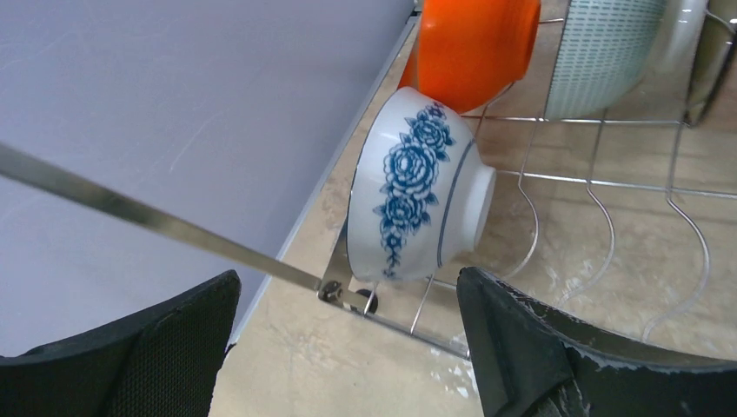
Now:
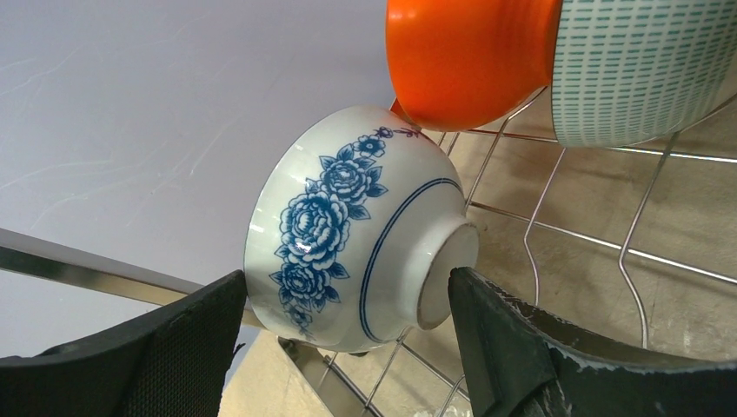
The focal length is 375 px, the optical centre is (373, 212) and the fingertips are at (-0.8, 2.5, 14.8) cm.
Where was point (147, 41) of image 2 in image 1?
[134, 35]
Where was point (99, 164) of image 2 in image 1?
[77, 159]
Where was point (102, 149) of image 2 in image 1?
[82, 144]
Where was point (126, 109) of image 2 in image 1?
[109, 102]
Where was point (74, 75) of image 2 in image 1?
[57, 64]
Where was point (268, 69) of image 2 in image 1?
[247, 68]
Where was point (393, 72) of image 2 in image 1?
[419, 67]
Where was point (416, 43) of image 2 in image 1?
[441, 45]
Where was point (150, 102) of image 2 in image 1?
[134, 97]
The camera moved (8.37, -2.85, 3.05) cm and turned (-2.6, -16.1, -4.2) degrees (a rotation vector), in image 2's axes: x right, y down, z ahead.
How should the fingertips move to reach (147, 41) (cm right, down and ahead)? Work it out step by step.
Same point in image 1: (134, 35)
Lens distortion: small
Without the rotation = (134, 35) rotated by (2.6, 16.1, 4.2) degrees = (271, 24)
Parallax in x = 271 − 147 = 124 px
Pixels from centre = 271 − 373 = -102 px
Depth = (focal length × move right − pixels from centre × move ahead) ÷ parallax = (375 × 8.37 − (-102) × 3.05) ÷ 124 = (3138.75 − (-311.1)) ÷ 124 = 3449.85 ÷ 124 = 27.8 cm
Right of the camera ≈ -17.1 cm
Down from the camera ≈ -12.9 cm
From the fingertips = (right, down, depth) − fingertips = (-17.1, -12.9, 27.8) − (-0.8, 2.5, 14.8) = (-16.3, -15.4, 13.0) cm
Between the fingers? no
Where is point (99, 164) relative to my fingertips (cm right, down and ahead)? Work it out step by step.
Same point in image 1: (77, 159)
Lens distortion: small
Without the rotation = (77, 159) rotated by (2.6, 16.1, 4.2) degrees = (223, 136)
Parallax in x = 223 − 99 = 124 px
Pixels from centre = 223 − 373 = -150 px
Depth = (focal length × move right − pixels from centre × move ahead) ÷ parallax = (375 × 8.37 − (-150) × 3.05) ÷ 124 = (3138.75 − (-457.5)) ÷ 124 = 3596.25 ÷ 124 = 29.0 cm
Right of the camera ≈ -21.5 cm
Down from the camera ≈ -3.7 cm
From the fingertips = (right, down, depth) − fingertips = (-21.5, -3.7, 29.0) − (-0.8, 2.5, 14.8) = (-20.7, -6.2, 14.2) cm
Between the fingers? no
